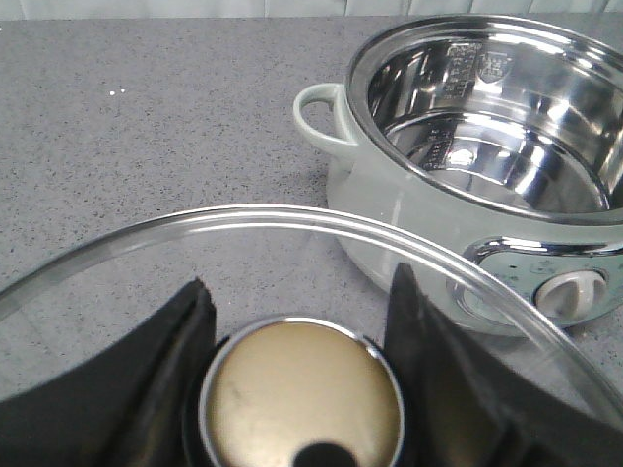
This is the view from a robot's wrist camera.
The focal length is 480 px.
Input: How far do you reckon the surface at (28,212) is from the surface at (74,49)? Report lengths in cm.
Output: ~28.3 cm
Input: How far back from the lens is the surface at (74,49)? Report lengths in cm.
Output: It's about 59.6 cm away.
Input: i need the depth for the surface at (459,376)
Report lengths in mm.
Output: It's about 85 mm away.
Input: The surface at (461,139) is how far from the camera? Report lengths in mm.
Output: I'd estimate 448 mm.
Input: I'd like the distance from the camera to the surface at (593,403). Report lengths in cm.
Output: Somewhere near 15.2 cm.
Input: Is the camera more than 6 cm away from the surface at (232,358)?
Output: Yes.
